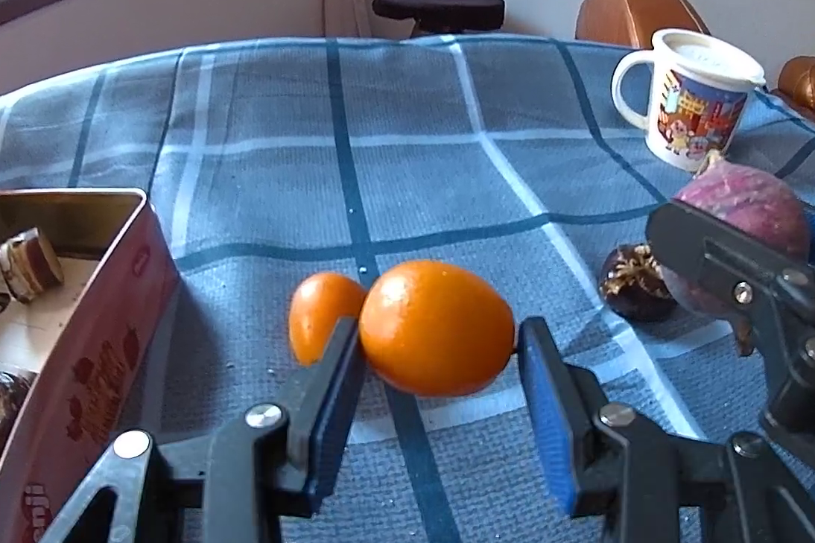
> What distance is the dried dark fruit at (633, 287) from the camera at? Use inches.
8 inches
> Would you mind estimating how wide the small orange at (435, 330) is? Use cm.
4 centimetres
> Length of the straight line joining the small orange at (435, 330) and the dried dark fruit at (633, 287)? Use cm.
13 centimetres
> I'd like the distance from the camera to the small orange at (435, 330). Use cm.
10 centimetres
